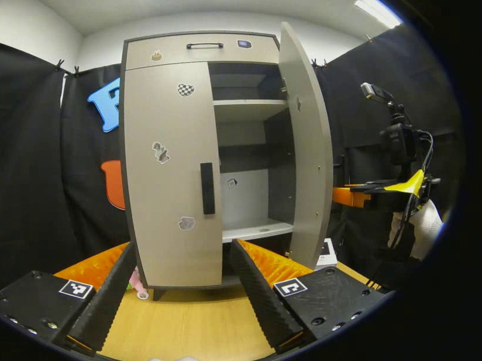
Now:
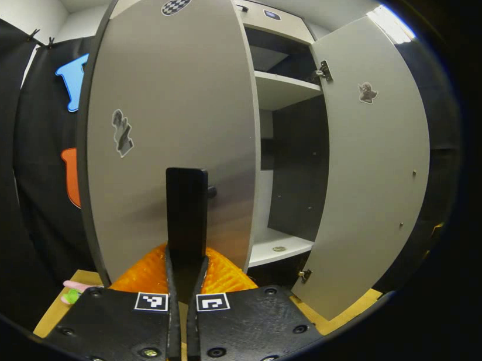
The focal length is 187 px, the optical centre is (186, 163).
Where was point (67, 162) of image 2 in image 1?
[107, 172]
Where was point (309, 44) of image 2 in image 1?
[277, 64]
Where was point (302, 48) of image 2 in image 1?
[273, 68]
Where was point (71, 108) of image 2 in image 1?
[105, 129]
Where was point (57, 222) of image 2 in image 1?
[99, 219]
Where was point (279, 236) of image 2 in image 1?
[272, 222]
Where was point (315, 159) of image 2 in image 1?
[288, 158]
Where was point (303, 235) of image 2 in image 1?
[288, 221]
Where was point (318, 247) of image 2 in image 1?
[295, 227]
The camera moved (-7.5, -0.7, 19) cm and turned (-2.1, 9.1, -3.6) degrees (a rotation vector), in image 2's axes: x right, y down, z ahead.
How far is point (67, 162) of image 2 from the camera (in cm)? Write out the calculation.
Same point in image 1: (107, 172)
Lens distortion: too large to triangulate
Estimated depth ≈ 65.4 cm
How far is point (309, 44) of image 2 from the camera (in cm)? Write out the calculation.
Same point in image 1: (277, 64)
Lens distortion: too large to triangulate
Estimated depth ≈ 29.0 cm
